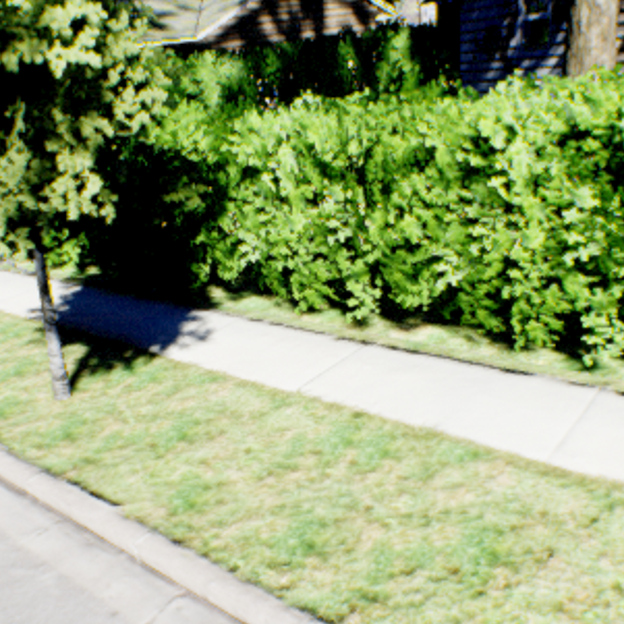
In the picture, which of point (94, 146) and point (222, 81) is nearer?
point (94, 146)

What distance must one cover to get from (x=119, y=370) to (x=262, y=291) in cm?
264

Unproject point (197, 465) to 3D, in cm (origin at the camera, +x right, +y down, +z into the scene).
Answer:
(-87, 118, 490)

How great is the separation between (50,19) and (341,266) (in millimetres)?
3878

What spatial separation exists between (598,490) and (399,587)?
1497mm

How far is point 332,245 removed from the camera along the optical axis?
289 inches

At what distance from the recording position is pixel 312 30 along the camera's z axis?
91.3 ft

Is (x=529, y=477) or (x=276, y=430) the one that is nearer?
(x=529, y=477)

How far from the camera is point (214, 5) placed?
25240 millimetres

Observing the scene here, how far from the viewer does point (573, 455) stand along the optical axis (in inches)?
178

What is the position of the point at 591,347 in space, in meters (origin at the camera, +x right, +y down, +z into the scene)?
(2.58, 0.36, 6.23)

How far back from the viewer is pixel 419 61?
22.6m

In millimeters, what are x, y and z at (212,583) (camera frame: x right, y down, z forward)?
(-582, 1592, 3709)

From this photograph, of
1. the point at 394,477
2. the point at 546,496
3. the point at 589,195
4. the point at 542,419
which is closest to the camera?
the point at 546,496

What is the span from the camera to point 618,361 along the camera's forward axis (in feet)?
19.4

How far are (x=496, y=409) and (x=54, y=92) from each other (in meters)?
3.85

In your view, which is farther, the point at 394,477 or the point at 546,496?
the point at 394,477

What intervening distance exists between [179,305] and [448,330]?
344 centimetres

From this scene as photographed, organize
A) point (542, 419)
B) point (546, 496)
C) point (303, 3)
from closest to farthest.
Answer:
1. point (546, 496)
2. point (542, 419)
3. point (303, 3)

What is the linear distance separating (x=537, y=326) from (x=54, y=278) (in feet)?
24.4

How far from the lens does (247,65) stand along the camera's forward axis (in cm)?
1926

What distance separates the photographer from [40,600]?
12.7 feet

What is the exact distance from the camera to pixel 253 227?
7827mm
